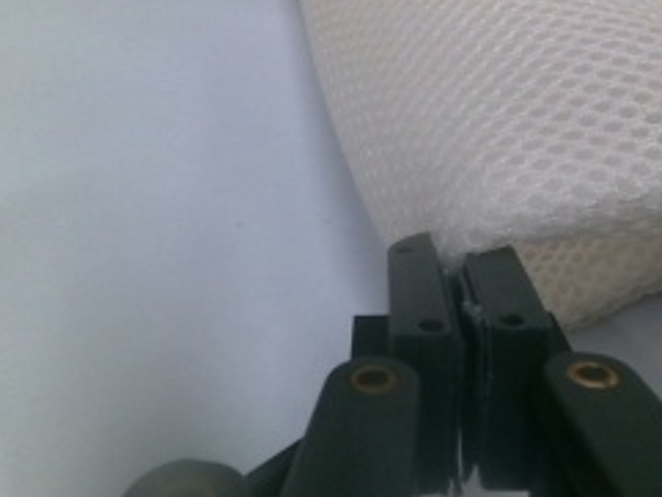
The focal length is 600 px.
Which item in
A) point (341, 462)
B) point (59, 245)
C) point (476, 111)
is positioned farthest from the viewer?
point (59, 245)

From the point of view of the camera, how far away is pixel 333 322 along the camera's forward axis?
136mm

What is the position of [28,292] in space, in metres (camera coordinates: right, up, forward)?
(-0.072, -0.010, 0.150)

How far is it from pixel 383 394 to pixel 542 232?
47 millimetres

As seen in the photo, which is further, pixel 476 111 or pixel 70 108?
pixel 70 108

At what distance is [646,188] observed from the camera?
93 millimetres

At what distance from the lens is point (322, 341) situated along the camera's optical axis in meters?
0.136

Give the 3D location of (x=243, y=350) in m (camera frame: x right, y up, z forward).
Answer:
(-0.019, -0.023, 0.137)

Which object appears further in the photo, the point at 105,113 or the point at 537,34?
the point at 105,113

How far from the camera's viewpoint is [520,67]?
0.114 m

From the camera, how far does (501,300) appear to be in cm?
8.1

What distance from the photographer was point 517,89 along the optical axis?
11.2cm

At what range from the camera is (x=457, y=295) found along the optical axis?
0.309ft

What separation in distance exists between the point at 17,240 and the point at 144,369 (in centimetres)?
5.3

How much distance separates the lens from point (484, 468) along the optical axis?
77 millimetres

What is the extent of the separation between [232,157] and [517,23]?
0.085 metres

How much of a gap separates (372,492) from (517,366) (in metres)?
0.030

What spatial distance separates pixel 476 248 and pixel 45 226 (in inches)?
4.50

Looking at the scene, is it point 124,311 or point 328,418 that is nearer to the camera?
point 328,418

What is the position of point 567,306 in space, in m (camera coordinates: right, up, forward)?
(0.054, -0.013, 0.132)

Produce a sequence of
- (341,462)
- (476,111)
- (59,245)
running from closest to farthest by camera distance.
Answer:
(341,462) → (476,111) → (59,245)

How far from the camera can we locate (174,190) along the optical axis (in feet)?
0.533

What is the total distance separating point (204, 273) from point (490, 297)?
87 millimetres
